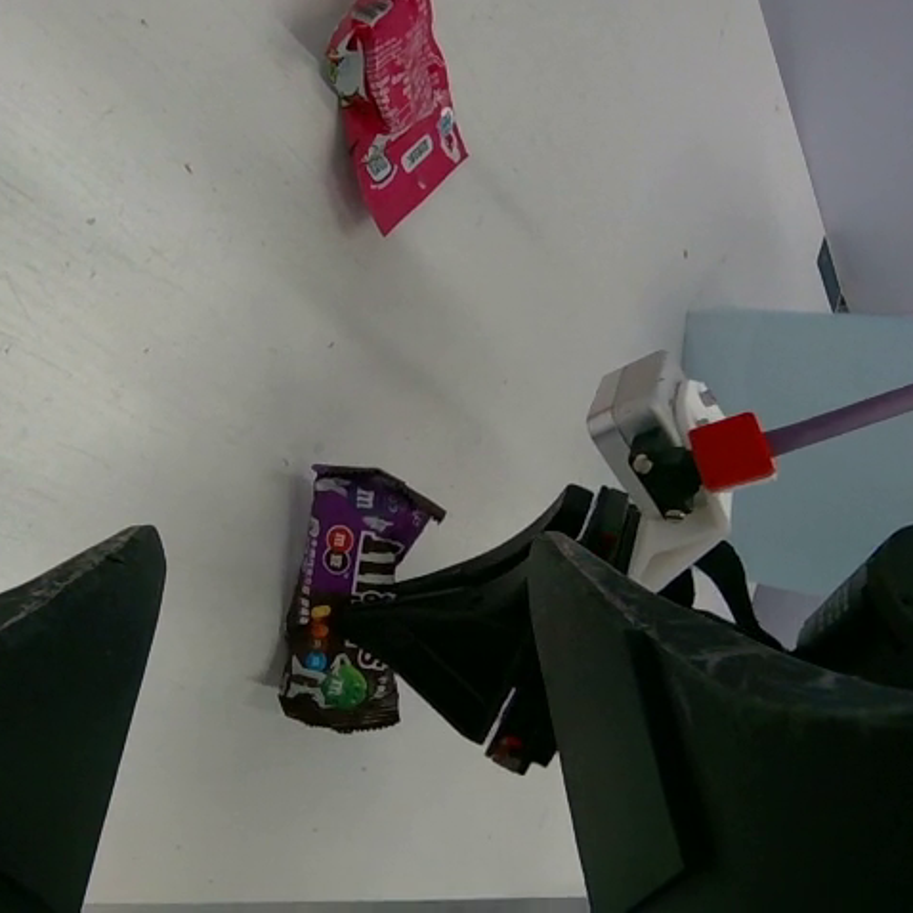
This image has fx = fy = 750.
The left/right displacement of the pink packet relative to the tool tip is 1.0 cm right.
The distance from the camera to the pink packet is 29.2 cm.
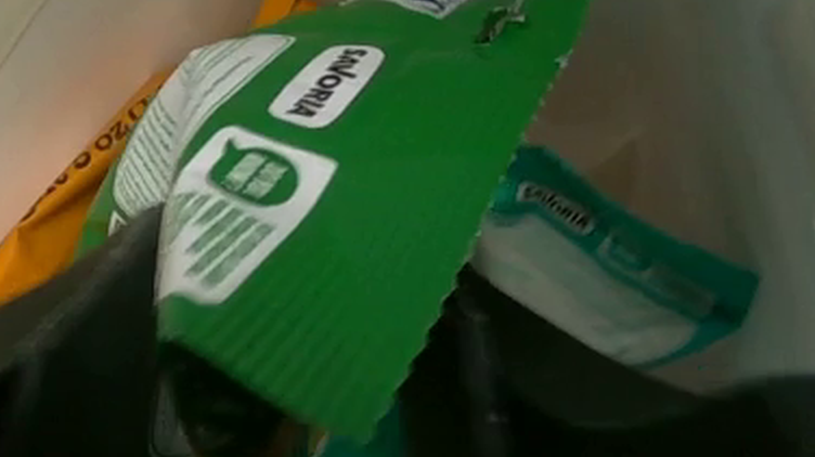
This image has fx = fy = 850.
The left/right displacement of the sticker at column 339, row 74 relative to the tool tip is 1.0 cm right.
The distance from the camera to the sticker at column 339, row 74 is 13.0 cm.
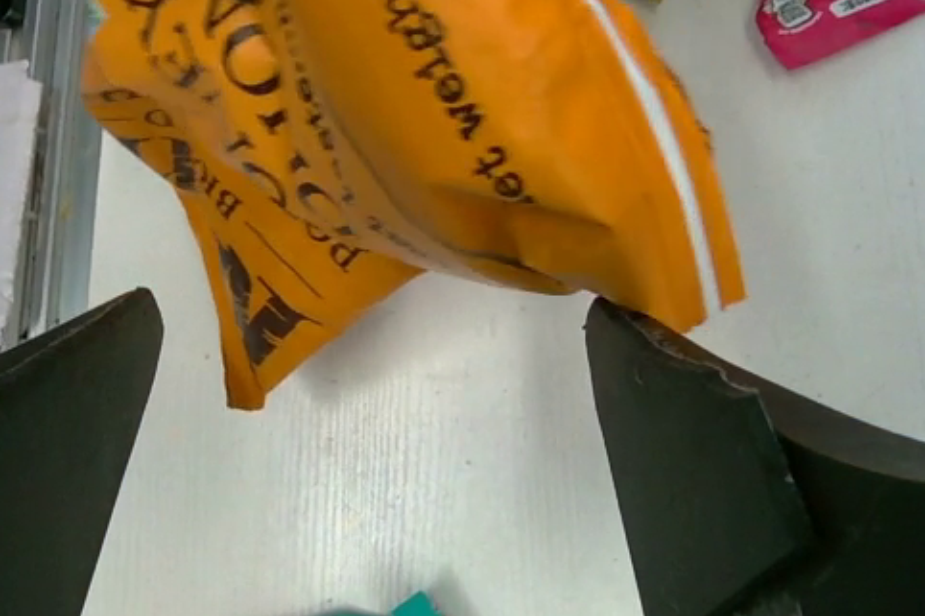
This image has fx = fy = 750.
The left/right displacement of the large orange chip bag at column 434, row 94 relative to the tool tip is 1.1 cm right.
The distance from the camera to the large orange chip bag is 12.0 cm.
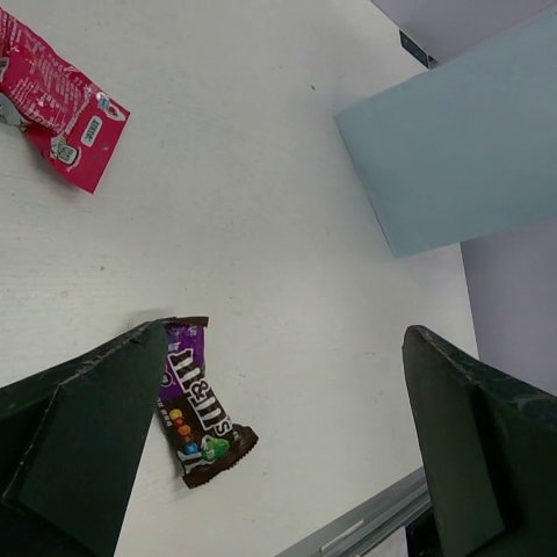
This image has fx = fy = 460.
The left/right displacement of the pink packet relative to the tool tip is 15.4 cm left.
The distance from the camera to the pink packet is 27.7 cm.
